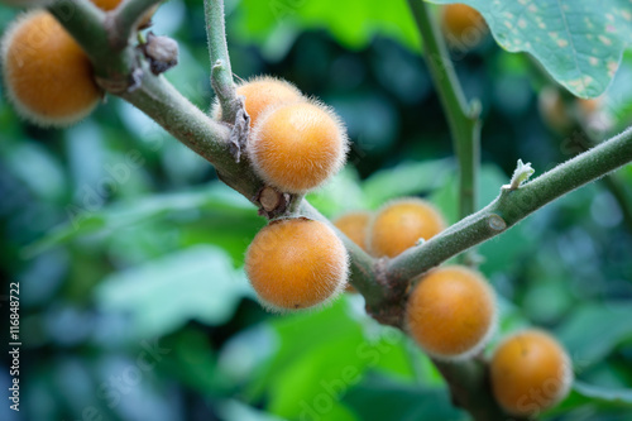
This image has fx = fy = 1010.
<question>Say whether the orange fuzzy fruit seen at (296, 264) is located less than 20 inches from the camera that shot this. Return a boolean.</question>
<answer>true</answer>
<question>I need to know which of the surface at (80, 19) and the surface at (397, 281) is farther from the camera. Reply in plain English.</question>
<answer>In this photo, of the surface at (80, 19) and the surface at (397, 281), the more distant one is the surface at (397, 281).</answer>
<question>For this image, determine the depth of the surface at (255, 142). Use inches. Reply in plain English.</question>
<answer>Measured from the camera, the surface at (255, 142) is 10.0 inches away.</answer>
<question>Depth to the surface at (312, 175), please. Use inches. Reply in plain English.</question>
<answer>The surface at (312, 175) is at a depth of 10.2 inches.</answer>
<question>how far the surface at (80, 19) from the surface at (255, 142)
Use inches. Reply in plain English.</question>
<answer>The vector from the surface at (80, 19) to the surface at (255, 142) has a length of 2.1 inches.</answer>
